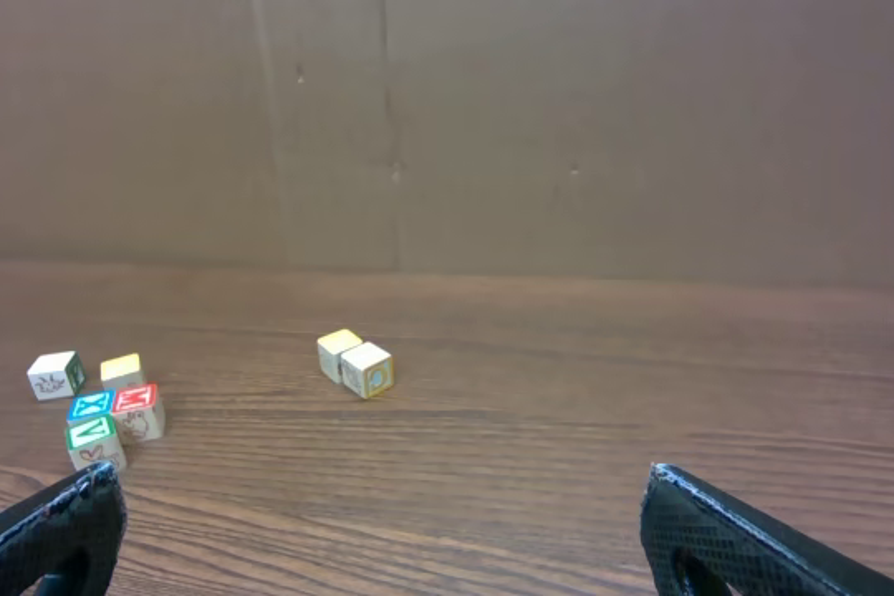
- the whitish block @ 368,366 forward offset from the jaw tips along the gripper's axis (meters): 0.285
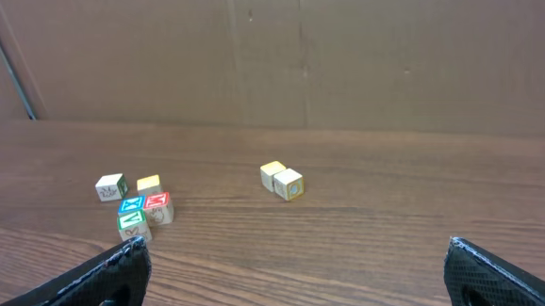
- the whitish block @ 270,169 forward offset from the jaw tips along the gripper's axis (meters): 0.320
